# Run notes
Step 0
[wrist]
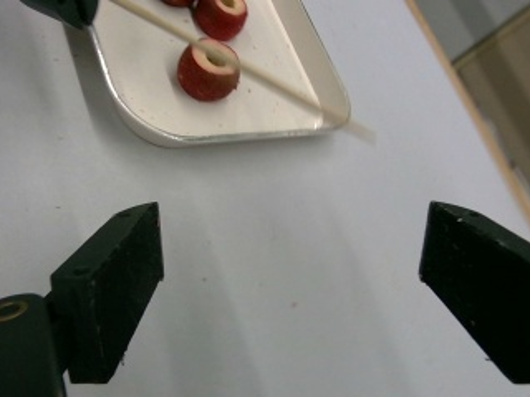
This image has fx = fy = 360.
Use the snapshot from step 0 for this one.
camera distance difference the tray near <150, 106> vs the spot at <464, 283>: 8.7 cm.
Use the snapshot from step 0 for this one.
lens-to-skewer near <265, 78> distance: 21.5 cm.
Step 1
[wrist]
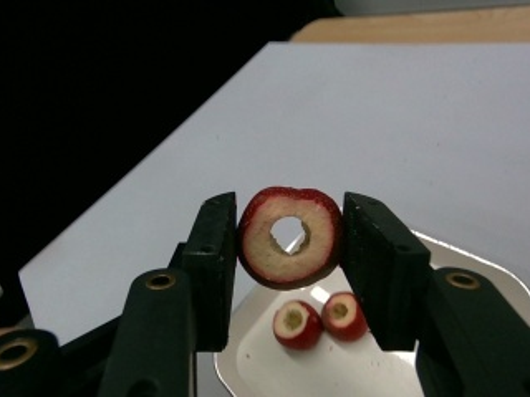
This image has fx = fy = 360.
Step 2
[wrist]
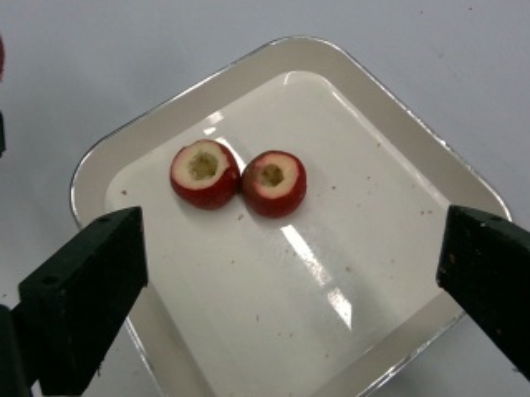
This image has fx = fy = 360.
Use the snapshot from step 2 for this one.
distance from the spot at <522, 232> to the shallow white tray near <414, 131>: 9.8 cm.
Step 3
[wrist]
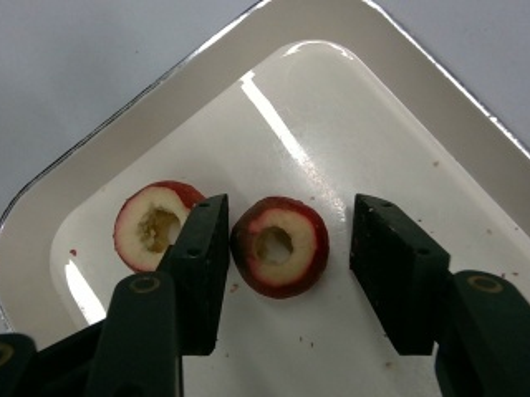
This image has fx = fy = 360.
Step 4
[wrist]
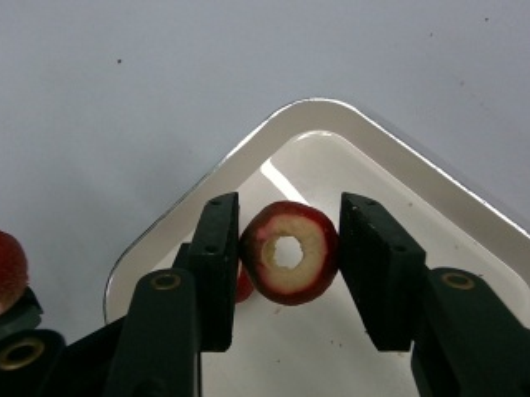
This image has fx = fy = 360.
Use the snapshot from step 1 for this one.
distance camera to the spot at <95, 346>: 6.3 cm.
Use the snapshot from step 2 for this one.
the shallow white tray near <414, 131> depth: 16.4 cm.
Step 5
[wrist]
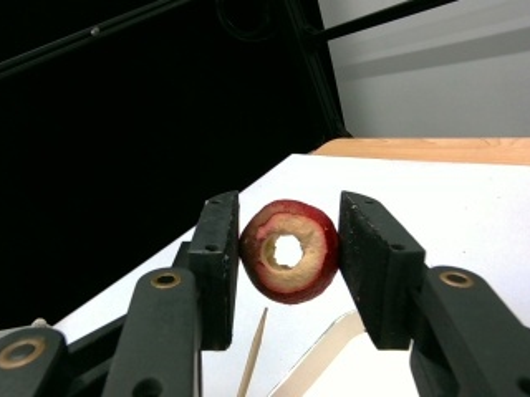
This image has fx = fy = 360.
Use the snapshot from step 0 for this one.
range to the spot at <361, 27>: 33.2 cm.
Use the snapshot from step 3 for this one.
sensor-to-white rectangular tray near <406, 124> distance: 11.9 cm.
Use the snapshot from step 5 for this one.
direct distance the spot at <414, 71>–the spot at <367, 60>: 23.7 cm.
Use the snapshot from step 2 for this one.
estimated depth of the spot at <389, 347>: 13.5 cm.
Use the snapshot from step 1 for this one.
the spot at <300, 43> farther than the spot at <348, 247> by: 45.3 cm.
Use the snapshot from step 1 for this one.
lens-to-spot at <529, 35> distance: 34.8 cm.
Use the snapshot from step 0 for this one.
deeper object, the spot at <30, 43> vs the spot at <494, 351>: The spot at <30, 43>.
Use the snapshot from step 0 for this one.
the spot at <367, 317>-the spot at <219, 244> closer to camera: The spot at <219, 244>.
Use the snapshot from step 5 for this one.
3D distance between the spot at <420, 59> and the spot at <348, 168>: 125.9 cm.
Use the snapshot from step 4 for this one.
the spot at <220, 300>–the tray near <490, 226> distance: 12.2 cm.
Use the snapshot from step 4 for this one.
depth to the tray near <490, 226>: 14.3 cm.
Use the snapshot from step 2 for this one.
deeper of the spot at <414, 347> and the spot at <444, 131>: The spot at <444, 131>.
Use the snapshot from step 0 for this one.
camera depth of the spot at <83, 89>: 15.5 cm.
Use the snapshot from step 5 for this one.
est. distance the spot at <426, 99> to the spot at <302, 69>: 57.3 cm.
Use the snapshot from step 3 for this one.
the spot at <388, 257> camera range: 7.7 cm.
